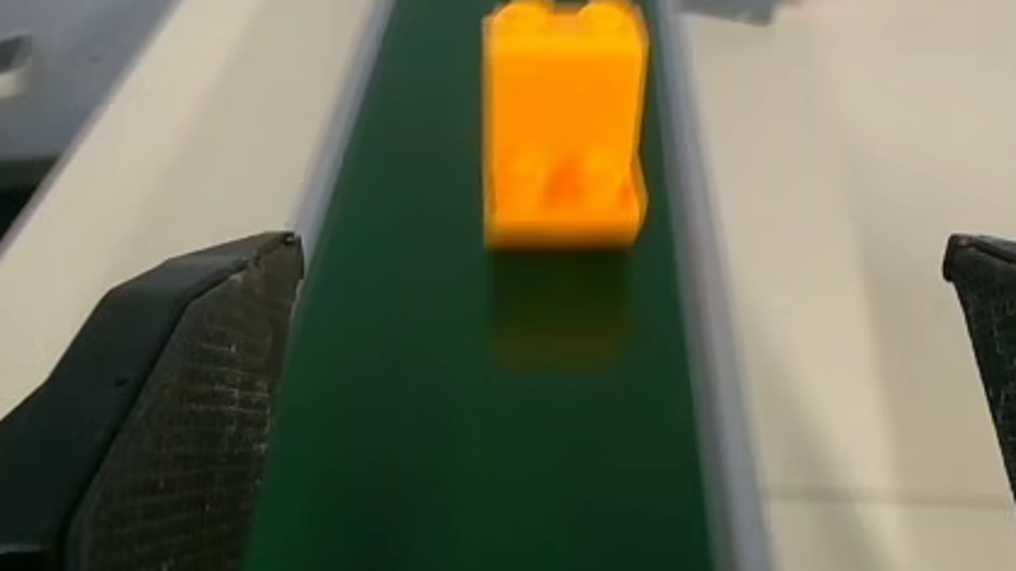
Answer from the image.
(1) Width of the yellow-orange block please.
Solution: 0.03 m
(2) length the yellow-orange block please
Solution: 0.05 m
